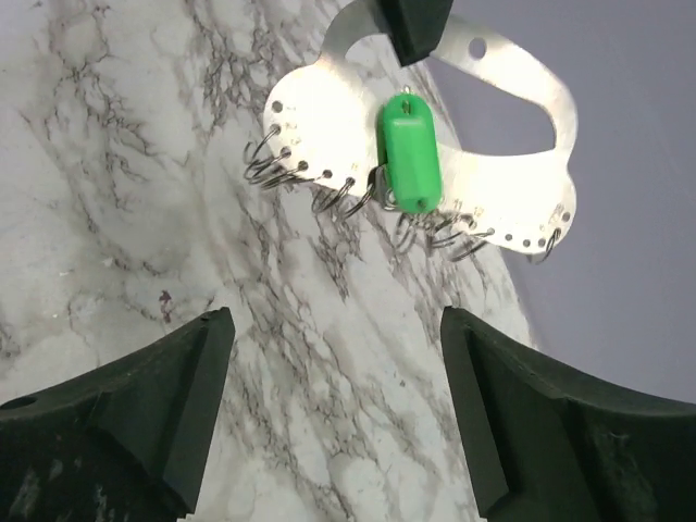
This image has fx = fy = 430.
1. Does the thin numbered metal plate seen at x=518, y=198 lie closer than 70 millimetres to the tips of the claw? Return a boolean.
false
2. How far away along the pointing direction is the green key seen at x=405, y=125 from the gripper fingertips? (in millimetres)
70
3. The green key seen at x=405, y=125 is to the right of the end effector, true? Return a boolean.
true
